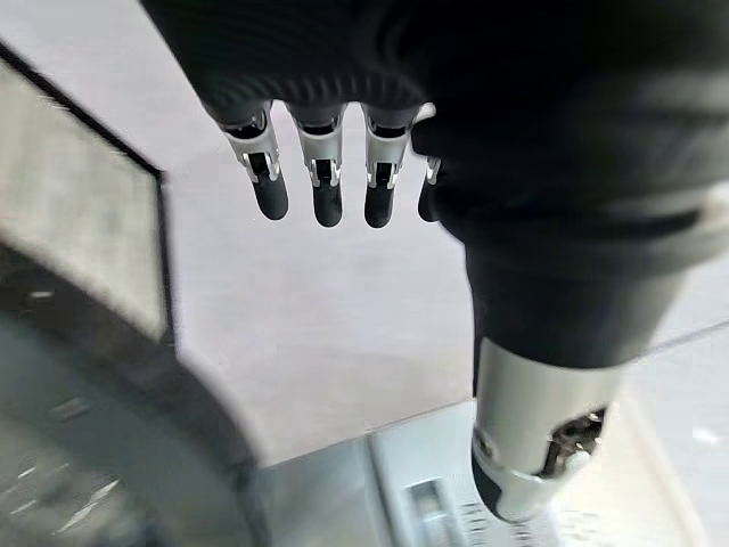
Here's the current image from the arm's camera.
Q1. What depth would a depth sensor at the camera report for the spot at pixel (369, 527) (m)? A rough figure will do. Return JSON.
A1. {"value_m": 0.31}

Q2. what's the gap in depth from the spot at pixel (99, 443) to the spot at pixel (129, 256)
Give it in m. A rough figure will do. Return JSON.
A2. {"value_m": 0.76}

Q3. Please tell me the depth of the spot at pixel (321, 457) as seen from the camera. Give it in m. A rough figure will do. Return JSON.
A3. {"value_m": 0.34}

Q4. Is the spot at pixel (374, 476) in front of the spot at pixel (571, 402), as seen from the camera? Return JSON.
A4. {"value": false}

